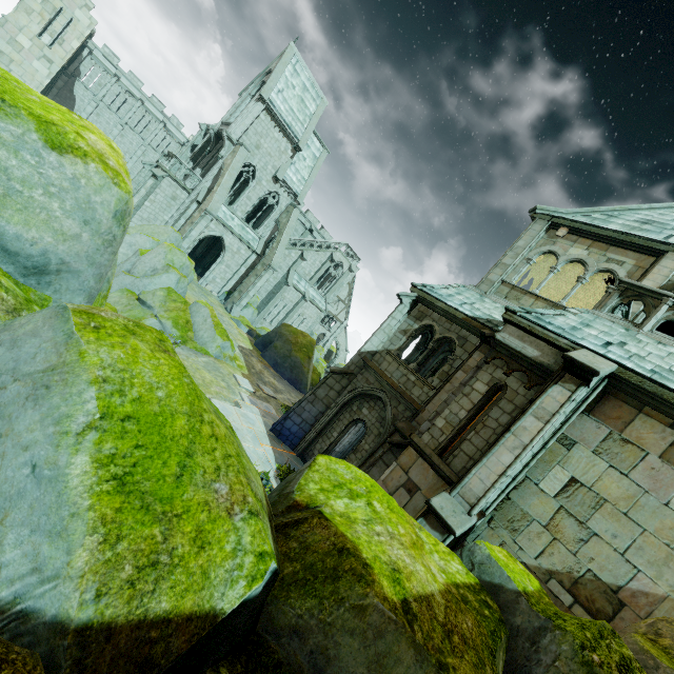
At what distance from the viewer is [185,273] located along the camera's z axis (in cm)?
2183

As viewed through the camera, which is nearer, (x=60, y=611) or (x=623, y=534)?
(x=60, y=611)

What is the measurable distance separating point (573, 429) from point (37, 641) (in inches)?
347

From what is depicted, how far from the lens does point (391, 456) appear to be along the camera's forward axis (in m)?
9.80

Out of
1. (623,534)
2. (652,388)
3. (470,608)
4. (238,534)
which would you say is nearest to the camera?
(238,534)

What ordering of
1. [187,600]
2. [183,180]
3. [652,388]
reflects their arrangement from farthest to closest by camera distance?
[183,180], [652,388], [187,600]

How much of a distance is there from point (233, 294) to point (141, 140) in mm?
40691

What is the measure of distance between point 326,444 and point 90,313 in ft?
40.1

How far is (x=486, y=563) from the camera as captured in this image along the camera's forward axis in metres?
4.00

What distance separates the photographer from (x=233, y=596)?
170cm

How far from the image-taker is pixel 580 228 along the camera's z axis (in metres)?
12.5

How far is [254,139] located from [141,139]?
3684cm

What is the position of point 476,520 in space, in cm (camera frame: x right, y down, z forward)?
(290, 381, 699)

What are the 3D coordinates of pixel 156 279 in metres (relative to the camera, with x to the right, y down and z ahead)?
(-10.66, -3.39, 19.89)

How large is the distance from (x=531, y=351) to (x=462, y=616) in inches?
272

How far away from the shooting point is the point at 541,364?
319 inches

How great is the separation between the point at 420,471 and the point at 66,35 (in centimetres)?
5403

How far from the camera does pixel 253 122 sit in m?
28.1

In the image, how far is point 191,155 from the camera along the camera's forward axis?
3306cm

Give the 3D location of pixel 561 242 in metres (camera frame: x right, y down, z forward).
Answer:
(8.55, -3.58, 12.81)

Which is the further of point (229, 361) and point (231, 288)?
point (231, 288)

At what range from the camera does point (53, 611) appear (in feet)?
4.13

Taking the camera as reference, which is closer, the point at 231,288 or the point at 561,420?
the point at 561,420
